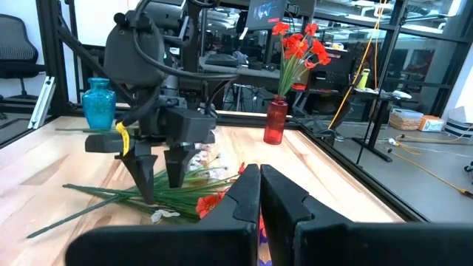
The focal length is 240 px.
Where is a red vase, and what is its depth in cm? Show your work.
Location: (276, 122)
Edges: (271, 144), (280, 96)
Span in pixels = sqrt((280 - 271)**2 + (144 - 96)**2) = 49 px
Actual span ~ 13.3 cm
Depth = focal length * actual span / span in pixels = 240 * 13.3 / 49 = 65.1 cm
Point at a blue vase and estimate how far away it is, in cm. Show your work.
Location: (99, 103)
Edges: (99, 77), (99, 128)
Span in pixels = 128 - 77 = 51 px
Actual span ~ 12.5 cm
Depth = focal length * actual span / span in pixels = 240 * 12.5 / 51 = 58.8 cm
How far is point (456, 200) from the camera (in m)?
2.221
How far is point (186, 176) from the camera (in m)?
0.423
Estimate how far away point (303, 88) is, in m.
2.349
